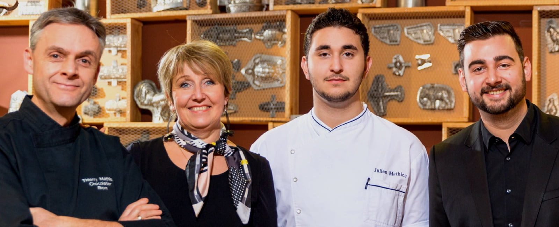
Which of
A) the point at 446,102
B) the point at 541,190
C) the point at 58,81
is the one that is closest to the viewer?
the point at 58,81

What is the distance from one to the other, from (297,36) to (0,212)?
8.78ft

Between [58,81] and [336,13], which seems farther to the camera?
[336,13]

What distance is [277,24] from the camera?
12.6 ft

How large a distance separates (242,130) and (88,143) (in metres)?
2.46

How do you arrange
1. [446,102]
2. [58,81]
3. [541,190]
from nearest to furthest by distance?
[58,81]
[541,190]
[446,102]

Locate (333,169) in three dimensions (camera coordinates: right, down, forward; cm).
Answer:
(19, 20, 208)

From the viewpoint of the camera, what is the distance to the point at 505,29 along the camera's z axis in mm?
2084

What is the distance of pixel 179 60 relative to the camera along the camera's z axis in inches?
75.8

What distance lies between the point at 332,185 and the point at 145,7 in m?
2.54

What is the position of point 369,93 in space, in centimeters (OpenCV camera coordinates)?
(57, -13, 371)

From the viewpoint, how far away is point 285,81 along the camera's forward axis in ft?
12.3

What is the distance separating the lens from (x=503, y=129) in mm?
2051

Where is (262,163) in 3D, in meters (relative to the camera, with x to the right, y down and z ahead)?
(-0.06, 0.17, 2.00)

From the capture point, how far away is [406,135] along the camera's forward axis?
2.12 meters

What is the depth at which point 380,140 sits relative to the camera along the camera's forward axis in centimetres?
211

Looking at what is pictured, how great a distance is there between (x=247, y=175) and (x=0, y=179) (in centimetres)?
74

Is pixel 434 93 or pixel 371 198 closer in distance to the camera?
pixel 371 198

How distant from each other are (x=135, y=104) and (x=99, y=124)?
36 cm

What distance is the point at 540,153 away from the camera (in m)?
1.97

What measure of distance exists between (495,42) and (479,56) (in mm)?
78

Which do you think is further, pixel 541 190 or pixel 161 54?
pixel 161 54

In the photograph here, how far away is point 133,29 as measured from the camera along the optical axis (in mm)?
4055
